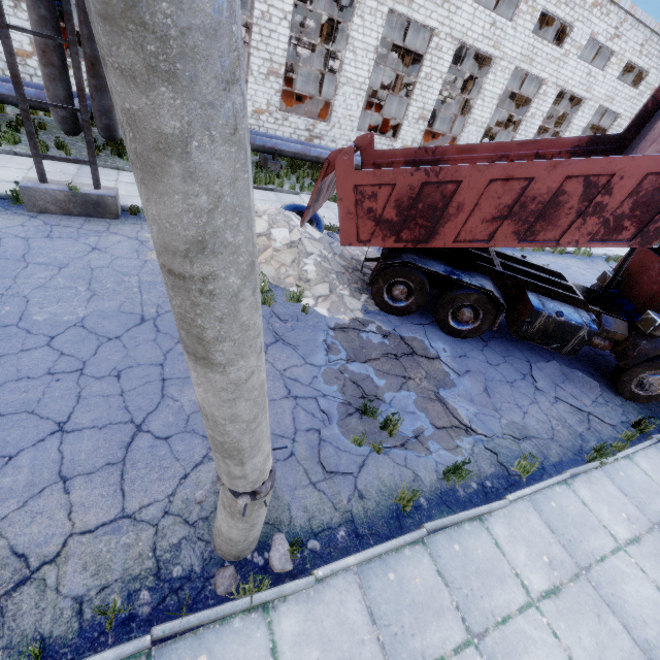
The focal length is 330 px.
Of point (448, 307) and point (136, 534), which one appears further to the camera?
point (448, 307)

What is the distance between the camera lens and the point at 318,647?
10.3 ft

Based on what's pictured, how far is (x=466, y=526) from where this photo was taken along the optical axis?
173 inches

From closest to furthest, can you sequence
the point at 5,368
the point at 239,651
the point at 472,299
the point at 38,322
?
the point at 239,651 < the point at 5,368 < the point at 38,322 < the point at 472,299

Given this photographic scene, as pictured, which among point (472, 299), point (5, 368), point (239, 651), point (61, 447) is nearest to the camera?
point (239, 651)

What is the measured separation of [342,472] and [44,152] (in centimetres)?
1251

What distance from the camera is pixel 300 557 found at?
12.0 ft

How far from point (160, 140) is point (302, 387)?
4.83 meters

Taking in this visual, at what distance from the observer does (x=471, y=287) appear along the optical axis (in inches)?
286

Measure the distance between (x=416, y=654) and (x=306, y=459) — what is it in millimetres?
2250

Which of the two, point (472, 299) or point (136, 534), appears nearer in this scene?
point (136, 534)

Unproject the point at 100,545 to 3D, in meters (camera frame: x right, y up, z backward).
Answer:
(-2.29, -2.14, -3.29)

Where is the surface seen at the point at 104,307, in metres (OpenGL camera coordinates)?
(-3.93, 0.39, -5.76)

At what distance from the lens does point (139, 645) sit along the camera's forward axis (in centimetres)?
275

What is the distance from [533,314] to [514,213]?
217 cm

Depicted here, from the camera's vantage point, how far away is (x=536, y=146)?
771cm

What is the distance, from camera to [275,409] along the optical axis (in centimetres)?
505

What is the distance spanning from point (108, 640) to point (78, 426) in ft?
7.58

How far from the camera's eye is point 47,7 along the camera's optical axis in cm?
750

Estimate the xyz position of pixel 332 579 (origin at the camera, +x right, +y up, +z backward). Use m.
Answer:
(0.03, -2.69, -3.57)

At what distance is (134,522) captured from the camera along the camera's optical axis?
3.50 m

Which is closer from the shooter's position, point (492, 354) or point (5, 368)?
point (5, 368)

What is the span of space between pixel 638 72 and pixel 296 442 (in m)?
36.4
